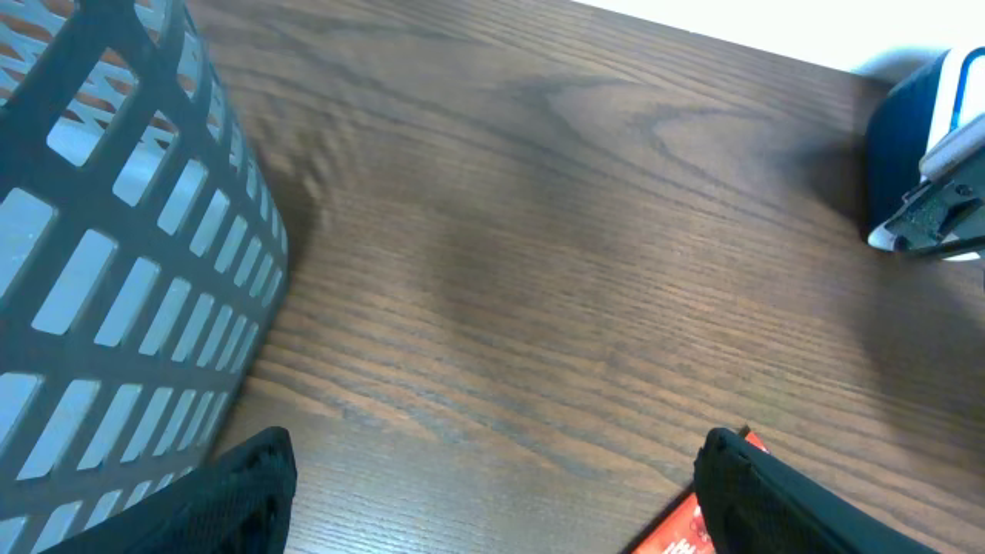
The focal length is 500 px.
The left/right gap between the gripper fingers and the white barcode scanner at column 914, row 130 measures 0.275 meters right.
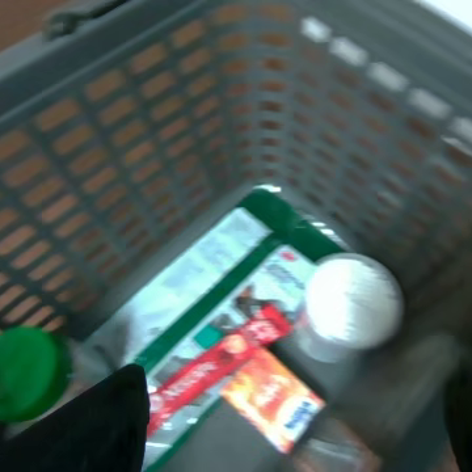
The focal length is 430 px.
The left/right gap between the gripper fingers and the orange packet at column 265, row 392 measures 0.026 meters left.
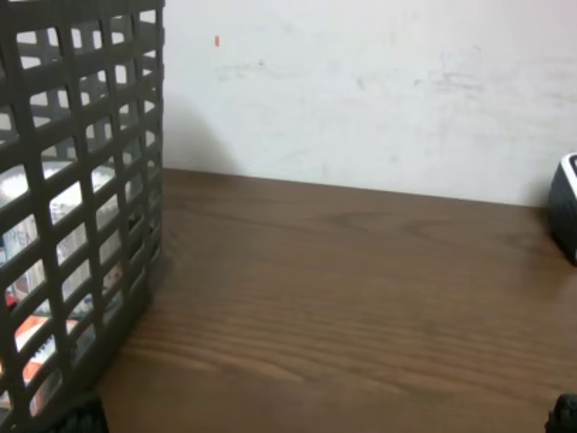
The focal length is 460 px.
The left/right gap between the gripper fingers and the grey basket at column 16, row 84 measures 0.116 meters left.
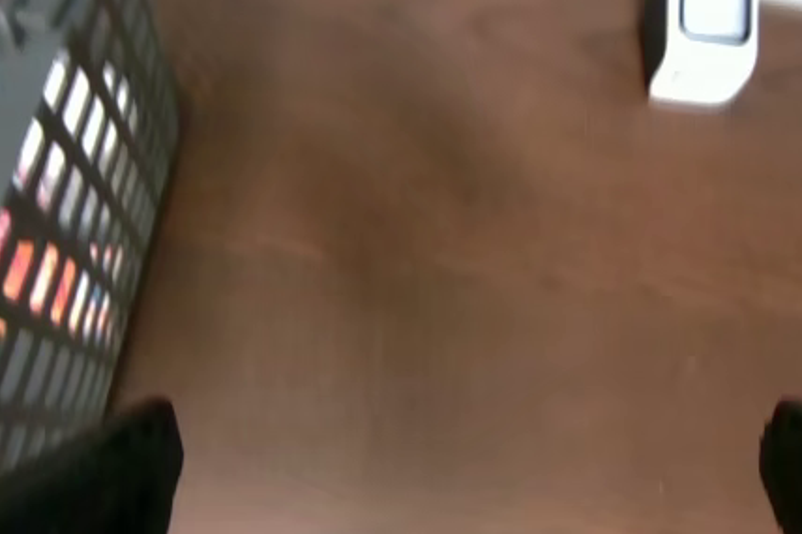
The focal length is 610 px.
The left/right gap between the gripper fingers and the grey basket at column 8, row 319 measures 0.171 meters left.
